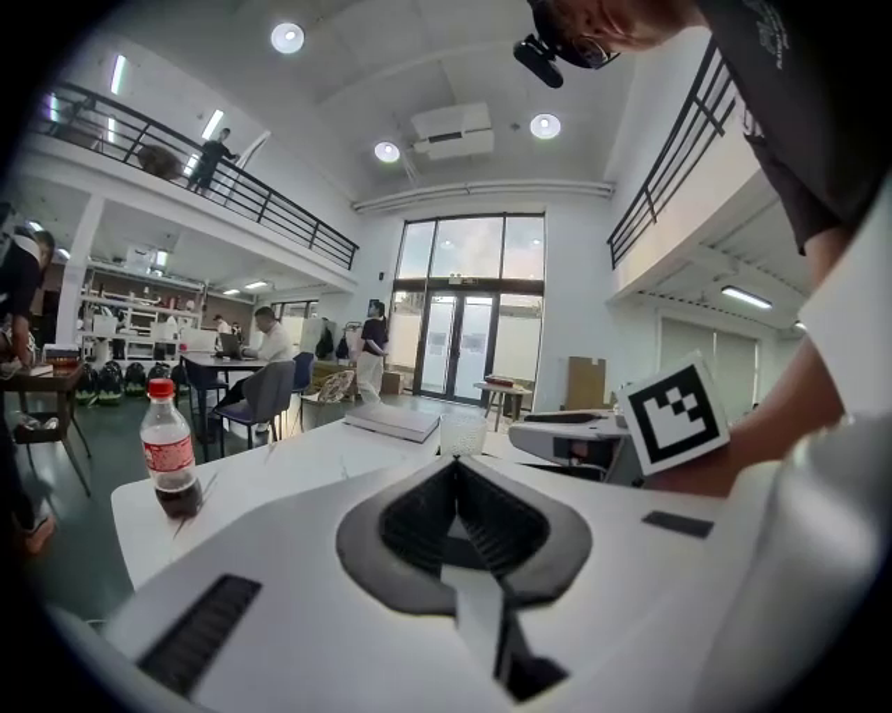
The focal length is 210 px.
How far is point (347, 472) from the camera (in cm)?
31.6
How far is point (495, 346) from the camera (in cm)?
415.8
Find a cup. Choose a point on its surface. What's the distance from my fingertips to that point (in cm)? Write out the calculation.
Where the fingertips would meet: pixel (462, 451), depth ~ 11.0 cm
Cup: pixel (463, 432), depth ~ 31.9 cm
Ahead = object depth - fingertip depth = 31.9 - 11.0 = 20.9 cm
Right of the fingertips ~ 1.5 cm
Down from the fingertips ~ 6.9 cm
Total distance = sqrt(ahead**2 + right**2 + down**2) = sqrt(20.9**2 + 1.5**2 + 6.9**2) = 22.1 cm
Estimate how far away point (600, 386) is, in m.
3.190
